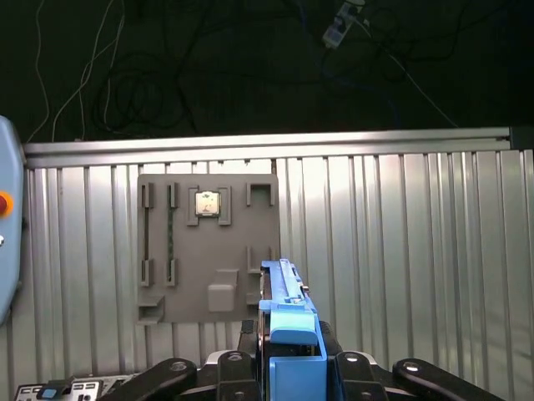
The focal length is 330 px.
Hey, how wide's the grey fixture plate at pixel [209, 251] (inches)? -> 8.0 in
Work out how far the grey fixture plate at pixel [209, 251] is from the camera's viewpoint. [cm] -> 48.3 cm
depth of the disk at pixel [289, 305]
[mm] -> 134 mm
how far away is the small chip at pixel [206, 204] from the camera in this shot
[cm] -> 47.3 cm
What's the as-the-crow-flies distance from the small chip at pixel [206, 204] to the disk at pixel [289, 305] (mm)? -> 355 mm
